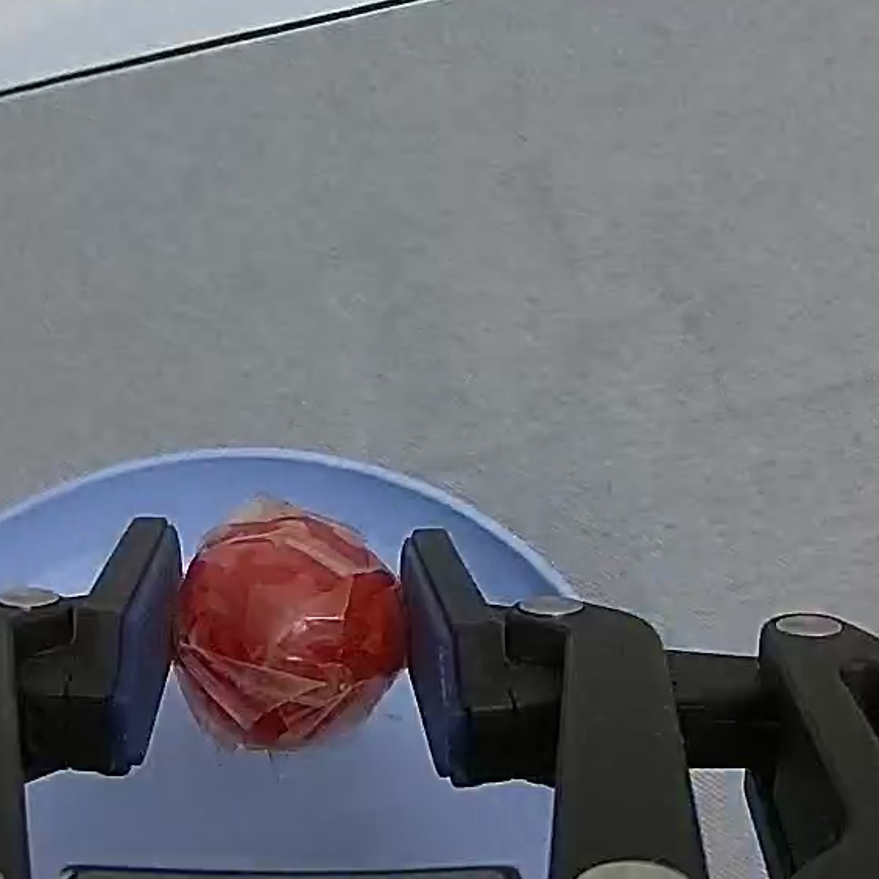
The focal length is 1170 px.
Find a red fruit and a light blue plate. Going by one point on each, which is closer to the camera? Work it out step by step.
Red fruit: at (289, 624), depth ≈ 12.4 cm
Light blue plate: at (349, 806), depth ≈ 23.1 cm
Comparison: 12.4 < 23.1
Closer: red fruit
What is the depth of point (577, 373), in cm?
29.9
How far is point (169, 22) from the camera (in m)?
0.461
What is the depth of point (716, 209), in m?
0.325
